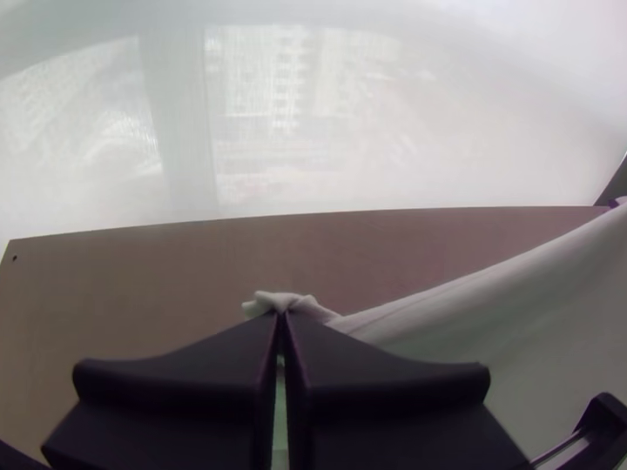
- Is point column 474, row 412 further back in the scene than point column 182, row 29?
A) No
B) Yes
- A)
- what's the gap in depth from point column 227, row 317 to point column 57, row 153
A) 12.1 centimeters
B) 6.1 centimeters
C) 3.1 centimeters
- A)
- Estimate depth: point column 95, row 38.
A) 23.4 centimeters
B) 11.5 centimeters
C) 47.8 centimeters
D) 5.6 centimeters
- A)
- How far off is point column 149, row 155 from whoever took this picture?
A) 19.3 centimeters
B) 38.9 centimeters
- B)
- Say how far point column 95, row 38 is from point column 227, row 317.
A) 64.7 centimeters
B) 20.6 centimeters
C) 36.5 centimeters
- C)
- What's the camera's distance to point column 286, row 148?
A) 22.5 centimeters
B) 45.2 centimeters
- B)
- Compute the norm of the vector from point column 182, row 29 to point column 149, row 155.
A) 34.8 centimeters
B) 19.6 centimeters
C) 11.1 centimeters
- B)
